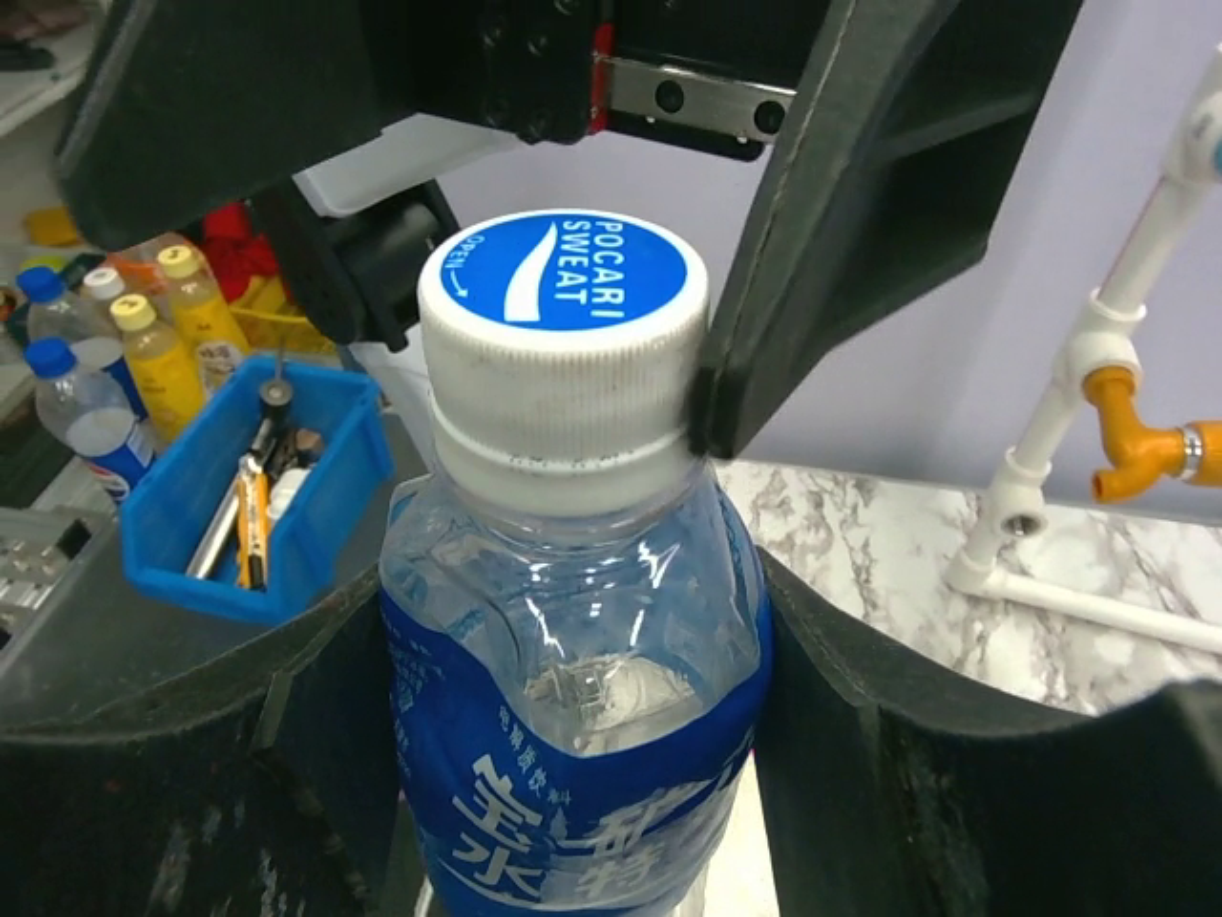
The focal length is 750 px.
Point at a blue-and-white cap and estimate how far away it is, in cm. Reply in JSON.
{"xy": [562, 316], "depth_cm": 7.5}
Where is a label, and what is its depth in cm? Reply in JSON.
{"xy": [548, 272], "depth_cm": 8.1}
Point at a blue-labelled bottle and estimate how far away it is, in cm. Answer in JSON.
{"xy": [575, 600], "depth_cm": 9.1}
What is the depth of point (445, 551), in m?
0.096
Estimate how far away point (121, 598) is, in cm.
70.4
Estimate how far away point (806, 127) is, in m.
0.073
